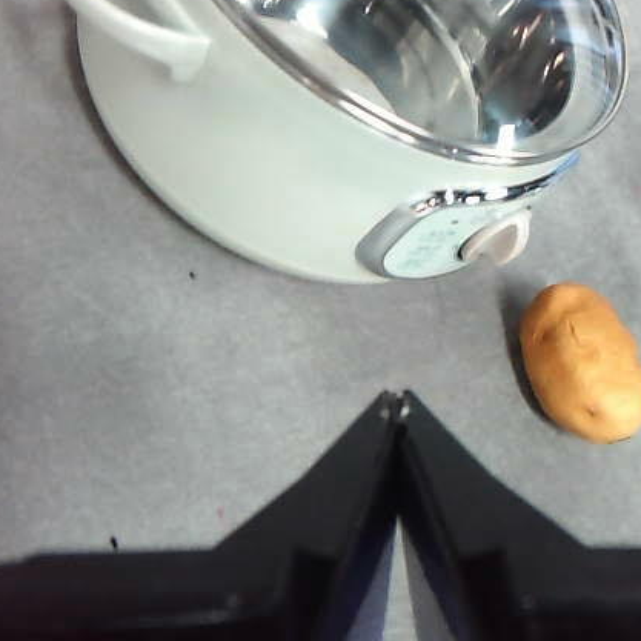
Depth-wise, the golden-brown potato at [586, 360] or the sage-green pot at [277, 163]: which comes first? sage-green pot
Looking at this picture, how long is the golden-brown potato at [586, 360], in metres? 0.095
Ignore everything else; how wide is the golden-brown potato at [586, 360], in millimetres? 66
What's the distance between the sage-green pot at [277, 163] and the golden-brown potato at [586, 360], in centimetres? 20.7
